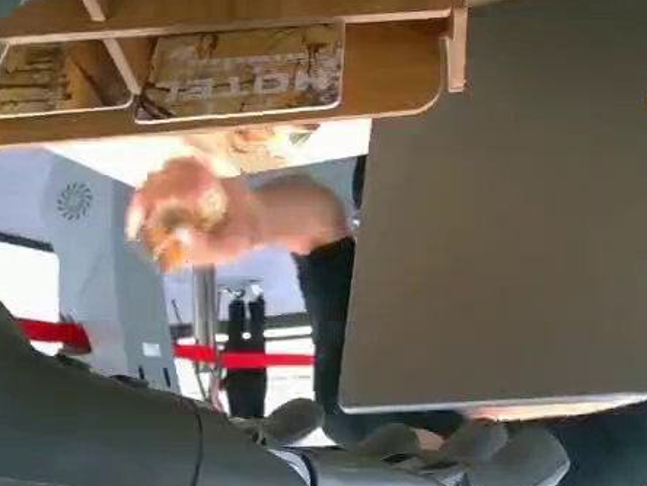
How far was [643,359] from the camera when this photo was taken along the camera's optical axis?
0.22 m

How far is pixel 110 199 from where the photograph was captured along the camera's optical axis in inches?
58.44

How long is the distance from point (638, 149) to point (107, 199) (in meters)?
1.37

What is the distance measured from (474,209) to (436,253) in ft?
0.09

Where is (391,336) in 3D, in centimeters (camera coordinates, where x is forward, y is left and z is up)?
(27.0, -3.0, -4.0)

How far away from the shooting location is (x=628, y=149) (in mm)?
271

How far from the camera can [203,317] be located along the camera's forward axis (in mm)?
2038

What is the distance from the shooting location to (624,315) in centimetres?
23.2

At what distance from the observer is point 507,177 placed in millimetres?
289

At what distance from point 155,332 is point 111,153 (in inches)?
38.58

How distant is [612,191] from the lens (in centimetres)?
26.3

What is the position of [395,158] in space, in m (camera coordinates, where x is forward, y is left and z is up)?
(0.323, -0.038, 0.043)

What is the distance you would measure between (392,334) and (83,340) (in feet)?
4.35

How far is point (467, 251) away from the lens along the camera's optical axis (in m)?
0.28

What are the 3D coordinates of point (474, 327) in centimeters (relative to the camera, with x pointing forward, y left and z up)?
(25.6, -6.3, -3.5)

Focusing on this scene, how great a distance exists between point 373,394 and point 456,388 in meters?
0.04

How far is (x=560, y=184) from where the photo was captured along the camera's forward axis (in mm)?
275

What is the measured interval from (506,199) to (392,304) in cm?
7.1
